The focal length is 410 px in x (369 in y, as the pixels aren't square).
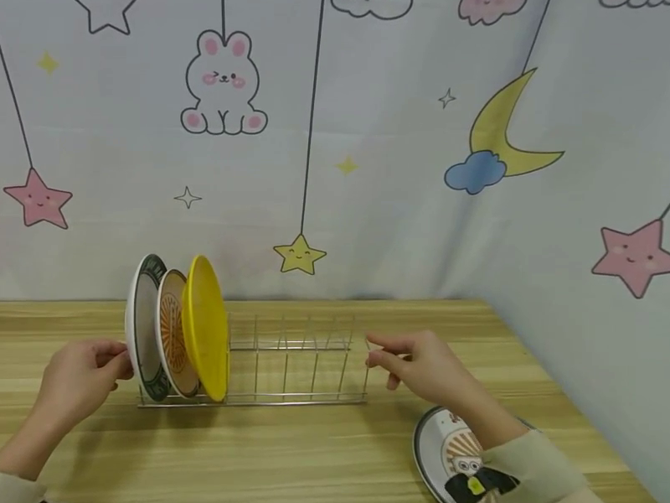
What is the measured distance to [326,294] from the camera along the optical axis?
75.3cm

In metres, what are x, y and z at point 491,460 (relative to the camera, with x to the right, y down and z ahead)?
(0.140, 0.212, 0.396)

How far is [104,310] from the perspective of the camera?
2.013 ft

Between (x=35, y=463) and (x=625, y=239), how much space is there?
2.287ft

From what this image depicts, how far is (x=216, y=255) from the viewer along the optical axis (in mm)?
660

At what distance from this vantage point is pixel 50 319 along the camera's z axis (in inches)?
22.86

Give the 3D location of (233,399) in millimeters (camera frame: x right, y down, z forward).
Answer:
(-132, 214, 514)

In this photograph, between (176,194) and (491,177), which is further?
(491,177)

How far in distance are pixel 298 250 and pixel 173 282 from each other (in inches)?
9.54

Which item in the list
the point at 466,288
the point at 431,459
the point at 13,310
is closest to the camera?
the point at 431,459

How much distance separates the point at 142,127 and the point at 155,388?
0.38m

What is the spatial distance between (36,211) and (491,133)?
0.68 metres

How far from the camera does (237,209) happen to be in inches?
24.83

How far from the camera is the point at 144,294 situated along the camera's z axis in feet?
1.63

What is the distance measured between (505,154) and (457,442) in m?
0.47

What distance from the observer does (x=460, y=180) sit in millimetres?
673

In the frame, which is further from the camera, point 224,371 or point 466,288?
point 466,288

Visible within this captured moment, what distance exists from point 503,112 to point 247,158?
1.209ft

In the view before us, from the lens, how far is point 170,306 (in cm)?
49.2

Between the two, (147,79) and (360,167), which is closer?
(147,79)

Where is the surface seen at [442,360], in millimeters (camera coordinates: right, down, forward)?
(112, 129, 455)

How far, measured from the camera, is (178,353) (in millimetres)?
491

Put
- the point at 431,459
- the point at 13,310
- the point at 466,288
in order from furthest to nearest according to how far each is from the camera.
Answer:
the point at 466,288 > the point at 13,310 > the point at 431,459
